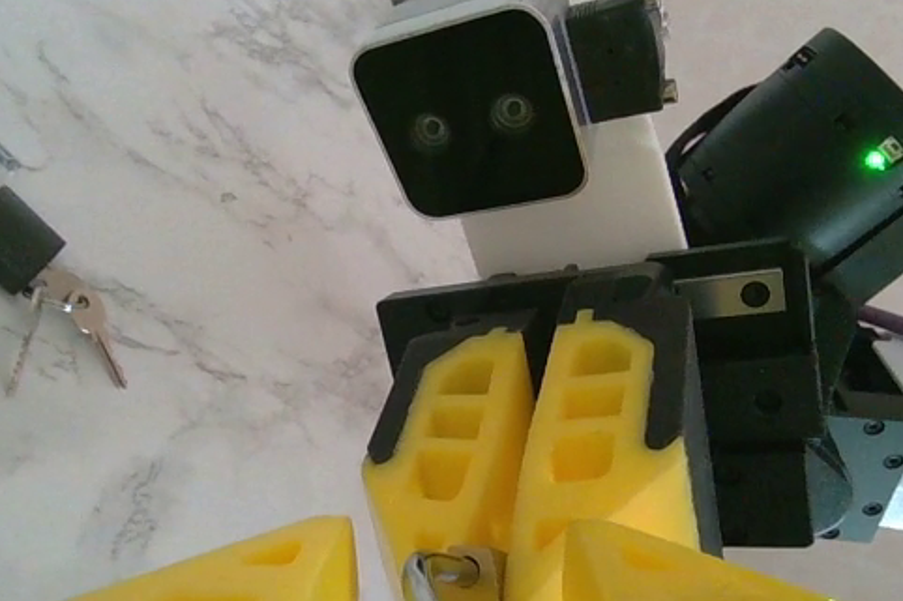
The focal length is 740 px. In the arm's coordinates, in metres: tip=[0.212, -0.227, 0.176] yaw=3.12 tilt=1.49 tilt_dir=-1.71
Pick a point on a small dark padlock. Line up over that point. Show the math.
Small dark padlock: at (0, 236)
Going straight down, the gripper lands at: (408, 576)
Gap right in the picture: about -0.049 m
Gap up in the picture: about 0.149 m
Picture right, in the arm's axes = (cos(yaw), sin(yaw)) = (cos(3.12), sin(3.12)) = (-1.000, 0.022)
Picture up, in the arm's axes = (-sin(yaw), cos(yaw)) = (-0.022, -1.000)
Move = gap right * picture right + gap up * picture up = -0.049 * (-1.000, 0.022) + 0.149 * (-0.022, -1.000) = (0.046, -0.150) m
Goal = tip + move = (0.212, -0.227) + (0.046, -0.150) = (0.258, -0.377) m
Distance to move = sqrt(0.046^2 + (-0.150)^2) = 0.157 m
Already lined up (within 0.02 m)? 0.157 >= 0.02, so no
